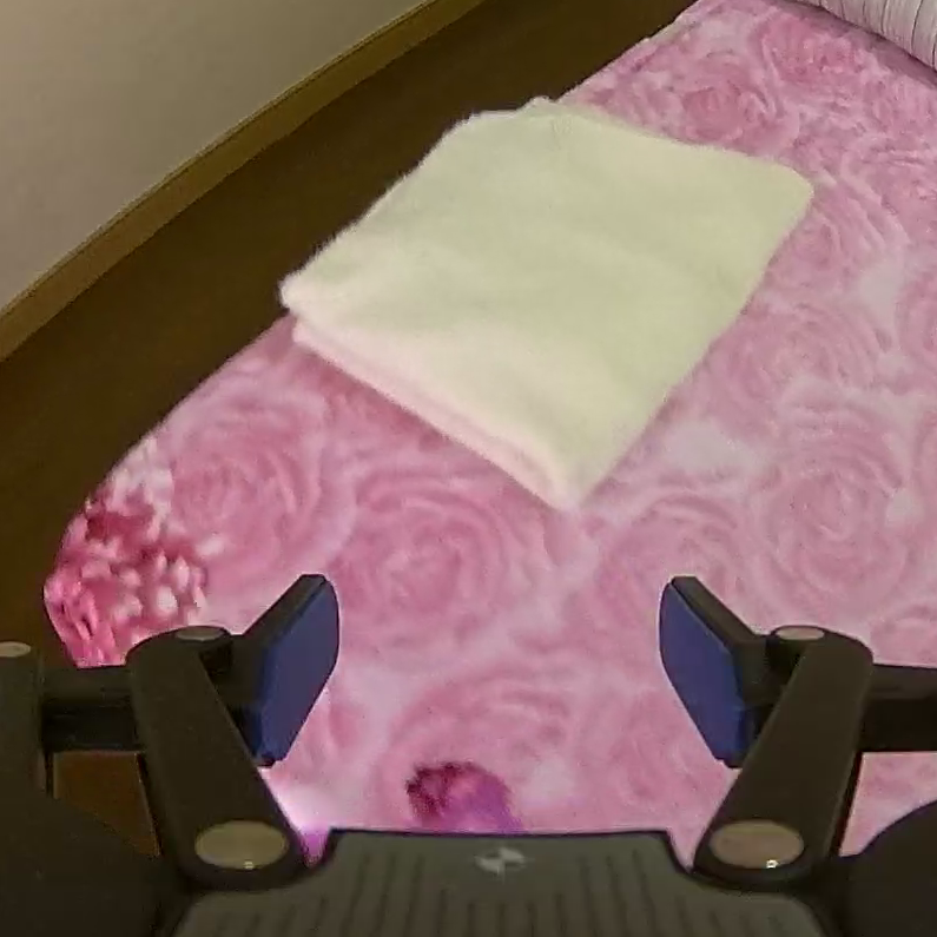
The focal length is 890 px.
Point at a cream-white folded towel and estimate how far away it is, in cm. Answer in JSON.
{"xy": [553, 290], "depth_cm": 53.2}
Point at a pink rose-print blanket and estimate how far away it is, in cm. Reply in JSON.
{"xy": [930, 361], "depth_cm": 55.8}
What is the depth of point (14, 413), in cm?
120.3
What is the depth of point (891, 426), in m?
0.531
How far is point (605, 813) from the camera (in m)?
0.410
